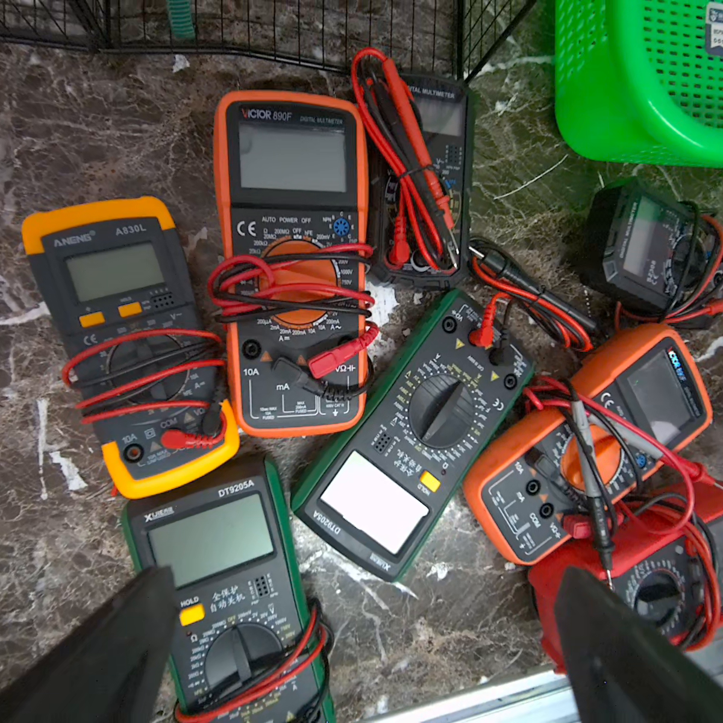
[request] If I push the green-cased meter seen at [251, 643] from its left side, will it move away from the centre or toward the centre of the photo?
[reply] toward the centre
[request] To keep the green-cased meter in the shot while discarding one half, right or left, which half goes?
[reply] right
